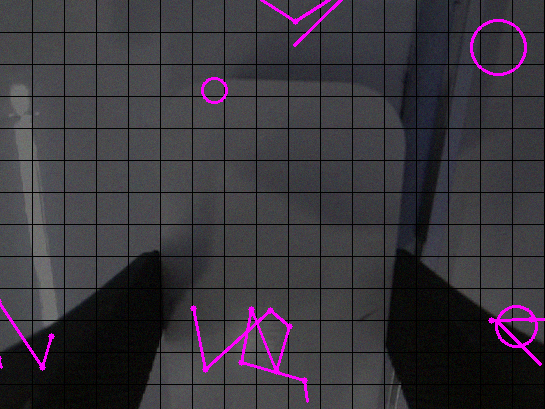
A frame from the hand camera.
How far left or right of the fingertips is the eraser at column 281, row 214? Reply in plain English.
0.3 cm right, roughly.

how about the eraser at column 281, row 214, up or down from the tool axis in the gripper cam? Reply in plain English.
Looks like up.

